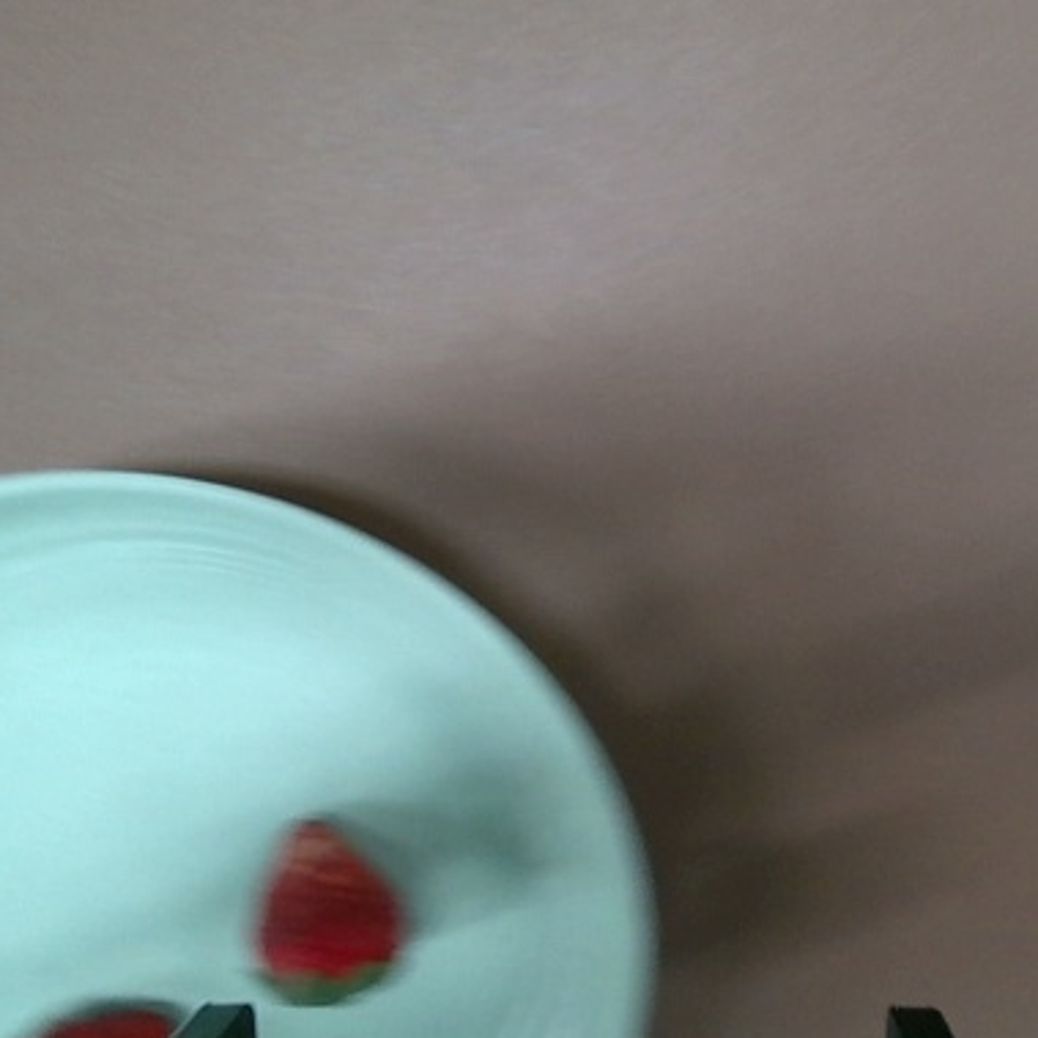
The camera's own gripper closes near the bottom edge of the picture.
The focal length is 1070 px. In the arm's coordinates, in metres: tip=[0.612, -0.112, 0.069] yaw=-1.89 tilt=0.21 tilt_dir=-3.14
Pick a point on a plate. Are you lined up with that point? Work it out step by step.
Plate: at (4, 672)
Going straight down, the gripper lands at: (571, 854)
Offset right in the image ≈ -0.113 m
Offset up in the image ≈ 0.040 m
Image right, in the arm's axes = (cos(yaw), sin(yaw)) = (cos(-1.89), sin(-1.89)) = (-0.314, -0.949)
Image up, in the arm's axes = (-sin(yaw), cos(yaw)) = (0.949, -0.314)
Move = offset right × image right + offset up × image up = -0.113 × (-0.314, -0.949) + 0.040 × (0.949, -0.314) = (0.073, 0.095) m
New position = tip + move = (0.612, -0.112) + (0.073, 0.095) = (0.685, -0.017) m
Length of the move = √(0.073² + 0.095²) = 0.120 m
Lined up (within 0.02 m)? 0.120 ≥ 0.02, so no
